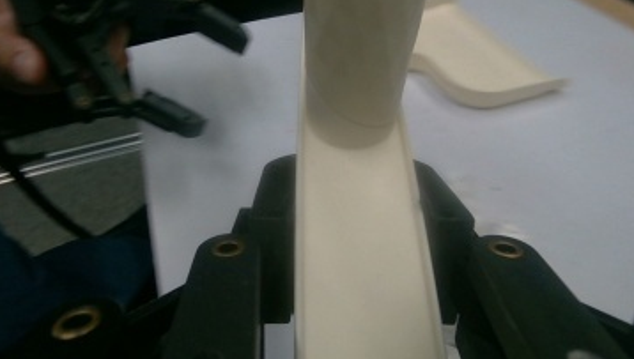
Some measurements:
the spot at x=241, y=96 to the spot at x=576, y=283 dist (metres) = 0.272
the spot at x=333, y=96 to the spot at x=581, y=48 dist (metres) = 0.399
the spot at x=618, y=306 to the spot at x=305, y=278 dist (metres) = 0.216
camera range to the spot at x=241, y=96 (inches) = 13.0
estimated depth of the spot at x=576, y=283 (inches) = 8.5
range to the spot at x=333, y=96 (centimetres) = 9.1
